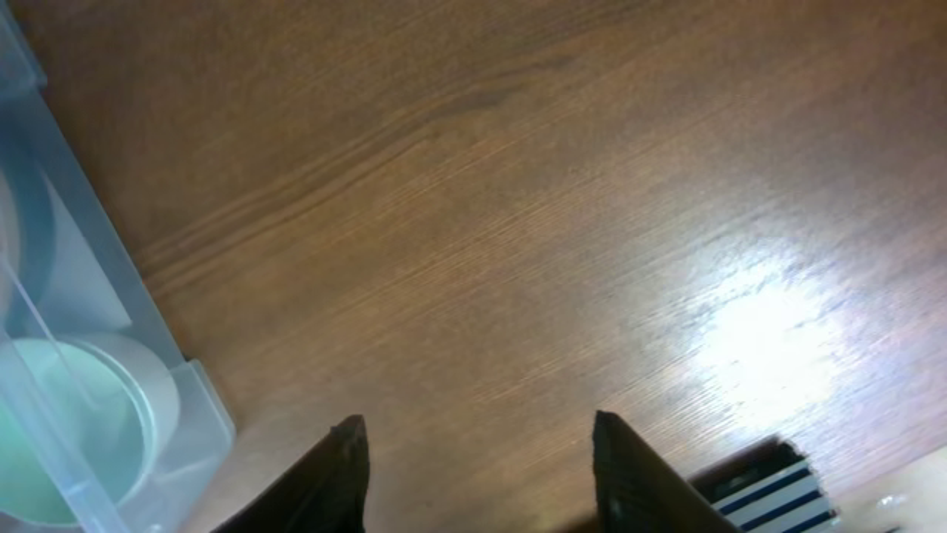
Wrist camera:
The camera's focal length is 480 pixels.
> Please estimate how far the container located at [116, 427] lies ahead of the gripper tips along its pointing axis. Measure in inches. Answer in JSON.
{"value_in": 6.4}
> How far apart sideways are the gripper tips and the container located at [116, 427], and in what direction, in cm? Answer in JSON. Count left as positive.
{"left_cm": 23.0}
